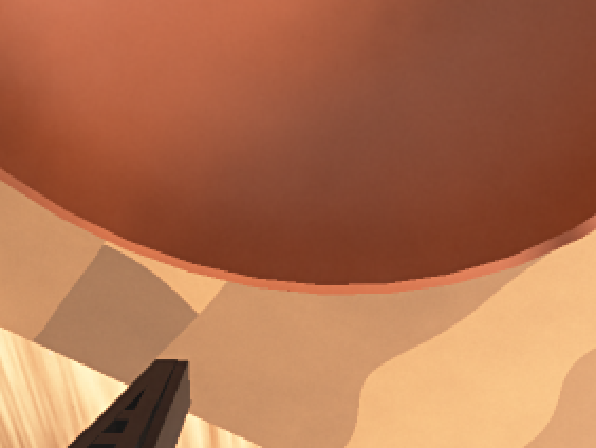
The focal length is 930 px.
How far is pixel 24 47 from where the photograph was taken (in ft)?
0.670

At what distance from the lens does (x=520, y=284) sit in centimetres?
26.2

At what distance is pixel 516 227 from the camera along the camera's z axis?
18.9cm

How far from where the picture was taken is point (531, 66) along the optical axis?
0.194 metres

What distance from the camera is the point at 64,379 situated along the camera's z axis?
13.31 inches
